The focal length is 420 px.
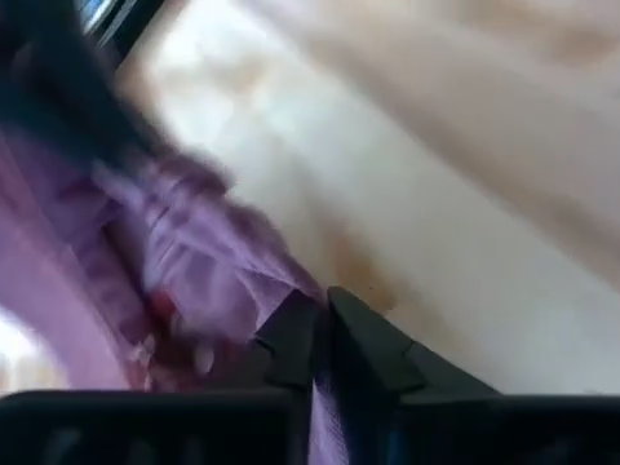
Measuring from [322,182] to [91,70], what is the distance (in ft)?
0.34

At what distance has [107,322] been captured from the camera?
0.14 m

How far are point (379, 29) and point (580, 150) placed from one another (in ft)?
0.36

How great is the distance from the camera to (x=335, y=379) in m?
0.09

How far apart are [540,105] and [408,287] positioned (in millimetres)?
71

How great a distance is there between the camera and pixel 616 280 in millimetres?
107

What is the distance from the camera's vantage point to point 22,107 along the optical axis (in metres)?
0.09

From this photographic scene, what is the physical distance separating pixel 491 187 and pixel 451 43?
0.07 metres

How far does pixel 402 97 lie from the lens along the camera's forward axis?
0.17m

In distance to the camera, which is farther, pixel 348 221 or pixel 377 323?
pixel 348 221

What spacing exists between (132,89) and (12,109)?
30.5cm

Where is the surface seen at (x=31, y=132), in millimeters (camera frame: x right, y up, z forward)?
(-64, 23, 93)

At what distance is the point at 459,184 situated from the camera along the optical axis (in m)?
0.14

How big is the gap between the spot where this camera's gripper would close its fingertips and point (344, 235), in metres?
0.06

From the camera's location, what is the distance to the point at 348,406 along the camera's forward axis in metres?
0.09

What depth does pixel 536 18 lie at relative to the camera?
146 mm

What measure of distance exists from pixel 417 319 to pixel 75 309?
0.374ft

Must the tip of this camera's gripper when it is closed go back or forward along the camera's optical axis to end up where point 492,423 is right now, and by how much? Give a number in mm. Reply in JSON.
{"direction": "back", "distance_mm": 70}

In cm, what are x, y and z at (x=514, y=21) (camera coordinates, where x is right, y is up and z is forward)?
(7.2, 7.5, 15.1)

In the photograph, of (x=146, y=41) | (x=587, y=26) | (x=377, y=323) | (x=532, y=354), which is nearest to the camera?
(x=377, y=323)

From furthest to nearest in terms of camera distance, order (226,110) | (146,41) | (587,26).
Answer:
(146,41), (226,110), (587,26)

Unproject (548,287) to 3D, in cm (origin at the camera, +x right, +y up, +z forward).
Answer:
(6.4, -1.5, 11.6)

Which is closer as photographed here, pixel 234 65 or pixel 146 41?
pixel 234 65

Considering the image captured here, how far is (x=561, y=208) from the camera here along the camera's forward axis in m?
0.12

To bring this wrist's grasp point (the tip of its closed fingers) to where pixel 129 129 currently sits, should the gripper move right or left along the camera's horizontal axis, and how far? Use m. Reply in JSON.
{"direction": "left", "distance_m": 0.049}

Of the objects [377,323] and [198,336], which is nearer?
[377,323]

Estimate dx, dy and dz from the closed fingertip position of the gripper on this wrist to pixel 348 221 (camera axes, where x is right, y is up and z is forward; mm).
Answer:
(10, 24, 56)
